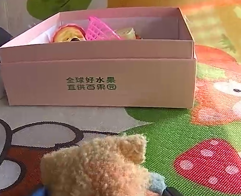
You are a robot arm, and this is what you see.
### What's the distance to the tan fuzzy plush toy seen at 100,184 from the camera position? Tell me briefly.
Approximately 0.119 m.

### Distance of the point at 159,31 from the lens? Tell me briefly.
0.407 m or so.

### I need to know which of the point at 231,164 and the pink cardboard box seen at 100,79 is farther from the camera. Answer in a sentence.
It would be the pink cardboard box seen at 100,79.

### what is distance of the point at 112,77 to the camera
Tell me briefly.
Approximately 0.248 m.

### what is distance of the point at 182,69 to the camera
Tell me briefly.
Estimated at 0.236 m.

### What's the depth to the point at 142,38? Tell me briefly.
About 0.415 m.

